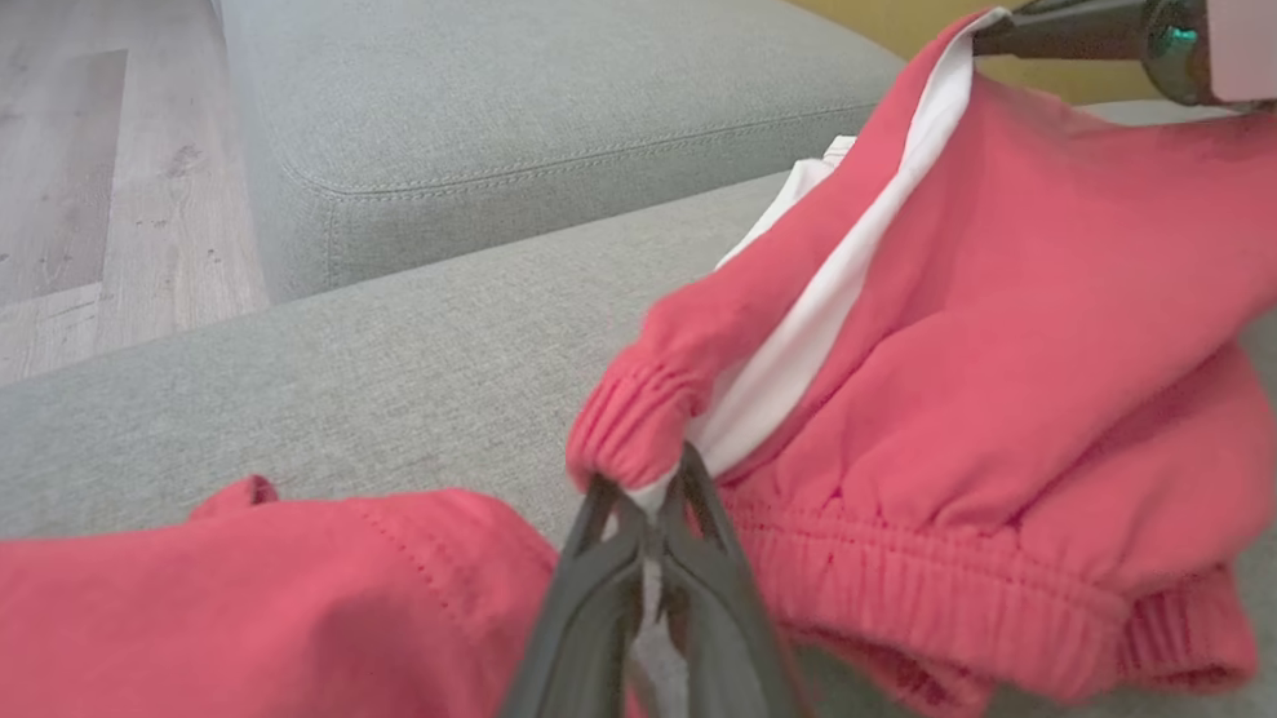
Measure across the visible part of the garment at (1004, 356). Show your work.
True span ≈ 11.6 cm
Endpoints: (776, 218), (1271, 518)
Apparent span = √((1271 − 776)² + (518 − 218)²) = 579 px
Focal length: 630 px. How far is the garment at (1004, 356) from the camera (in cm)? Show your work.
Distance from the camera = focal length × true span / apparent span = 630 × 11.6 / 579 = 12.6 cm
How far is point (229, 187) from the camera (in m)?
1.033
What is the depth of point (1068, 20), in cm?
23.2
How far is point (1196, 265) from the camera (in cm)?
15.9
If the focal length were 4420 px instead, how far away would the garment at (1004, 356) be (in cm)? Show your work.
Distance from the camera = focal length × true span / apparent span = 4420 × 11.6 / 579 = 88.6 cm
